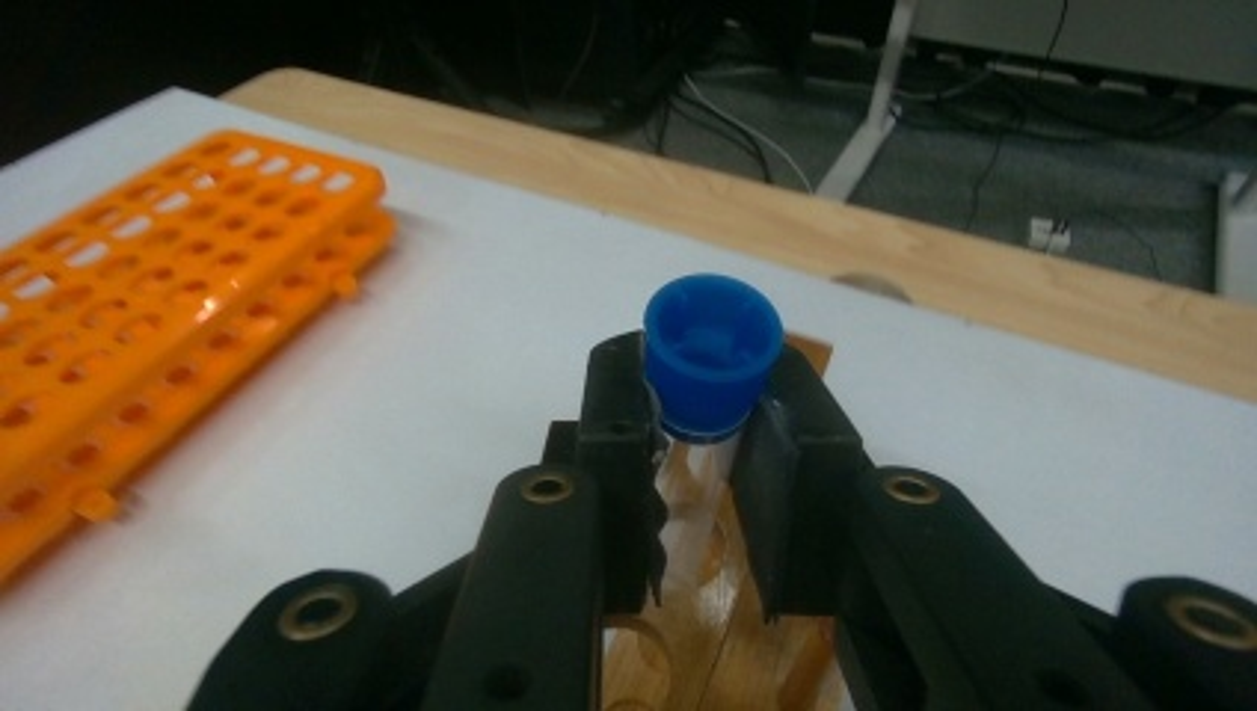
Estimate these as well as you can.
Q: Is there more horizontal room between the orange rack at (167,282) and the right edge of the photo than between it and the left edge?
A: Yes.
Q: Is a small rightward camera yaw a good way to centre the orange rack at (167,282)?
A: No.
